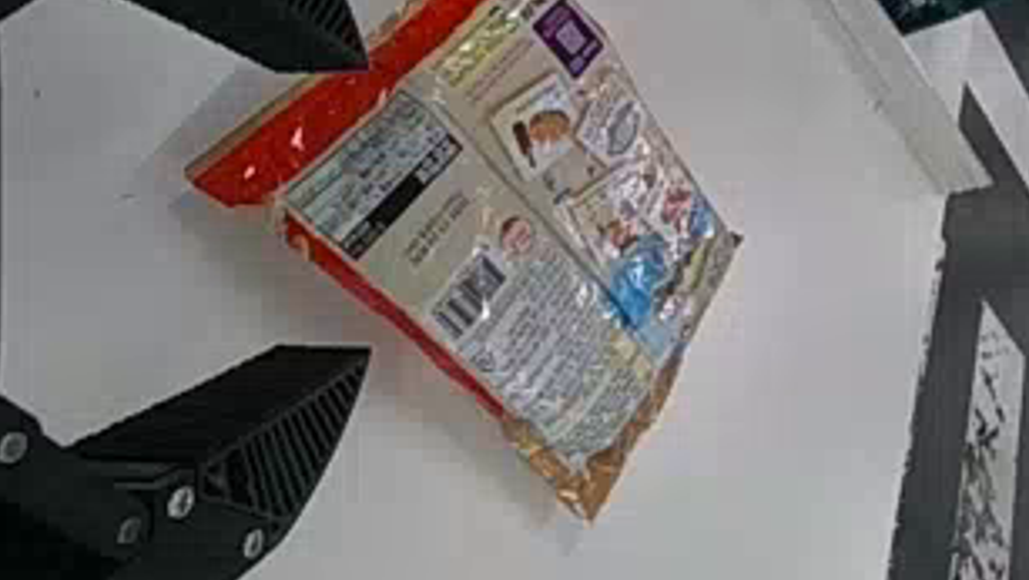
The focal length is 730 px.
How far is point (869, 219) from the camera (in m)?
0.597
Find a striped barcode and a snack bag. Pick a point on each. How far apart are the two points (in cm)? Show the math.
Striped barcode: pixel (464, 306), depth ~ 27.4 cm
Snack bag: pixel (470, 179), depth ~ 28.4 cm
Difference across the image ~ 4.8 cm
Depth difference = 28.4 - 27.4 = 1.0 cm
Total distance = sqrt(difference across the image**2 + depth difference**2) = sqrt(4.8**2 + 1.0**2) = 4.9 cm
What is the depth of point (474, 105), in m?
0.289
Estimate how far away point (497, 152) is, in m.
0.293
